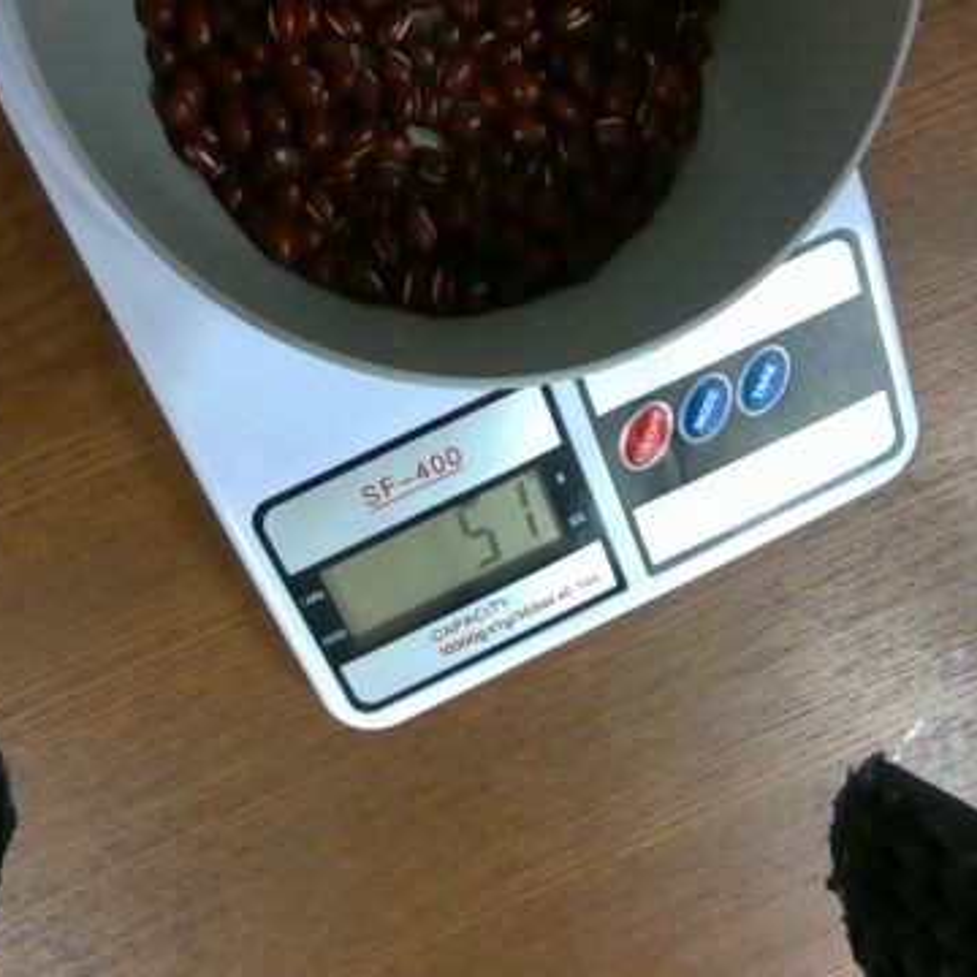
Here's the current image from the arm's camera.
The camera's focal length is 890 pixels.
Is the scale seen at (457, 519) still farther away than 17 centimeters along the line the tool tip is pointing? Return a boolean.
False

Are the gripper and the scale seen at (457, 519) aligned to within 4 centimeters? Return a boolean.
True

